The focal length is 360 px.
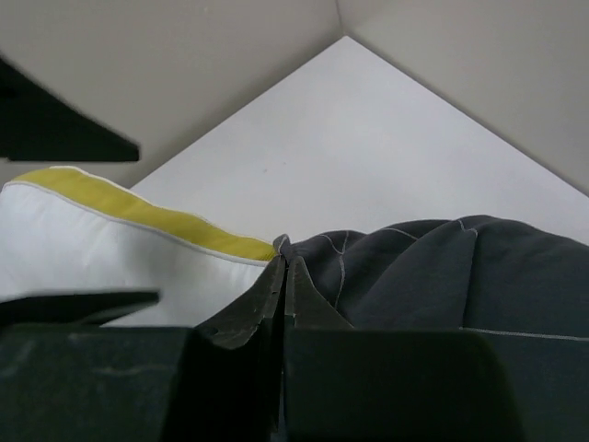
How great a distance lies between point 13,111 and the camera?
16.4 cm

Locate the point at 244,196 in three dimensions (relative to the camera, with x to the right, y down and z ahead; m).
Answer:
(-0.091, -0.034, 0.566)

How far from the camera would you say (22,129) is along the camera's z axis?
174 mm

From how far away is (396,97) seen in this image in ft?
1.897

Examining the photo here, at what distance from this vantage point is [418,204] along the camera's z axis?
482 mm

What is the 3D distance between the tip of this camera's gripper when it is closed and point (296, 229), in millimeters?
364

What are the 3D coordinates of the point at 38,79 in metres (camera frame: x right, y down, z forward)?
(-0.356, -0.187, 0.481)

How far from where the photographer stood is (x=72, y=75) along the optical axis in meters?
0.501

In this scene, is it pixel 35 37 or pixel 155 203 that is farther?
pixel 155 203

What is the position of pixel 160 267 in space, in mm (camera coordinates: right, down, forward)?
(-97, 34, 246)

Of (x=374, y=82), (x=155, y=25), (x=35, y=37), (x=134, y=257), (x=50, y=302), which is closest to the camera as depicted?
(x=50, y=302)

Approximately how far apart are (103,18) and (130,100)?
0.121 meters

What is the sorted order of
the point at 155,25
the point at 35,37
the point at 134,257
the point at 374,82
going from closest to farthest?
the point at 134,257, the point at 35,37, the point at 155,25, the point at 374,82

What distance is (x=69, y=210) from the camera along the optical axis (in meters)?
0.278

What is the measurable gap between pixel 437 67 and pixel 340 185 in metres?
0.221

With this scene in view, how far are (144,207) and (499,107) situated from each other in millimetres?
443

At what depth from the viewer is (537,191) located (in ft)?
1.469

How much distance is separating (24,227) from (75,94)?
1.037 ft

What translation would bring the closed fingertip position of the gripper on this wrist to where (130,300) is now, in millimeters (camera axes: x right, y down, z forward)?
(-81, 22, 31)

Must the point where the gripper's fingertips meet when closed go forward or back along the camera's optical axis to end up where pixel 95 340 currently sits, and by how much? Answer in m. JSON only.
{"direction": "back", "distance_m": 0.116}

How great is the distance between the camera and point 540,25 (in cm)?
35.1

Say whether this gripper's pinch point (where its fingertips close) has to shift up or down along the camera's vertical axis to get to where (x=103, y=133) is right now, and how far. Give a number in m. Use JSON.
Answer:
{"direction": "up", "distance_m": 0.066}

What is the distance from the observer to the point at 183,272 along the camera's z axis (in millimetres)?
240

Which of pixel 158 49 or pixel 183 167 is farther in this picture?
pixel 183 167

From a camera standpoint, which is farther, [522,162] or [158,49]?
[158,49]

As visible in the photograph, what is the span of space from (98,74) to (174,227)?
1.294 ft

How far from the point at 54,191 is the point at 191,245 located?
13.7 cm
